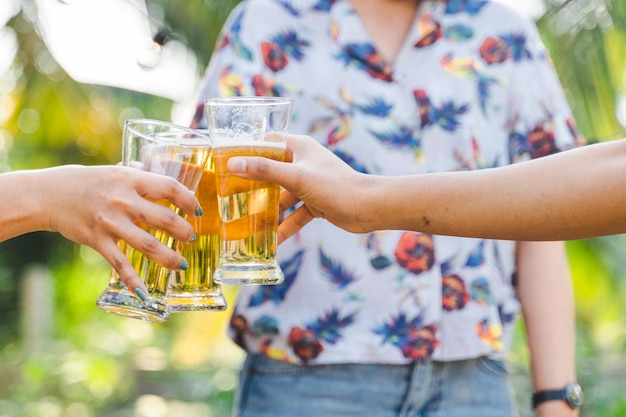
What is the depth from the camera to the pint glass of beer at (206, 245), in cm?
216.4
